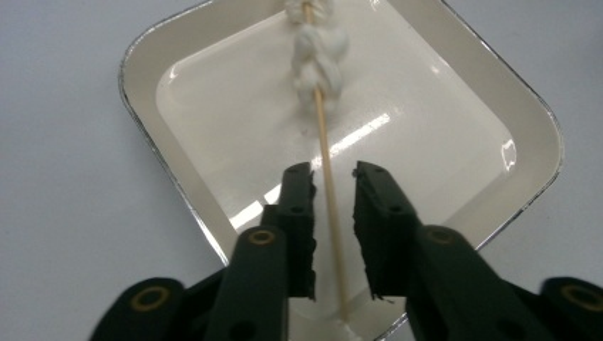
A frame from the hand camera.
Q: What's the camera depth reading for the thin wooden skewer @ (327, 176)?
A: 13.4 cm
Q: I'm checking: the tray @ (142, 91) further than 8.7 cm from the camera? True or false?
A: true
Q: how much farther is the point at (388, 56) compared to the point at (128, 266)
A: 4.1 cm
